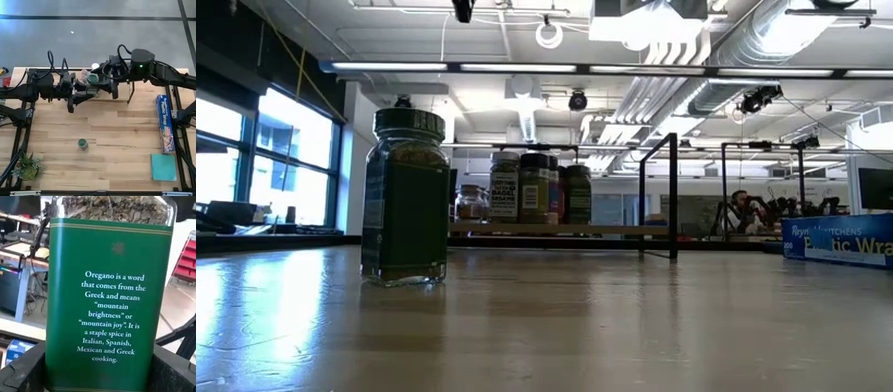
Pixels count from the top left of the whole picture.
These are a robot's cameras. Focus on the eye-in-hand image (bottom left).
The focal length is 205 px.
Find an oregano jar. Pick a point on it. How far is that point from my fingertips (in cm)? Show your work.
Where the fingertips would meet: pixel (90, 346), depth ~ 11.0 cm
Oregano jar: pixel (104, 303), depth ~ 7.4 cm
Forward = object depth - fingertip depth = 7.4 - 11.0 = -3.6 cm
Right of the fingertips ~ 0.2 cm
Down from the fingertips ~ -2.2 cm
Straight-line distance = sqrt(forward**2 + right**2 + down**2) = sqrt((-3.6)**2 + 0.2**2 + (-2.2)**2) = 4.2 cm
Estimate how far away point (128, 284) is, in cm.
7.3
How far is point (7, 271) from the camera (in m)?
2.389
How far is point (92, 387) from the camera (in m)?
0.082
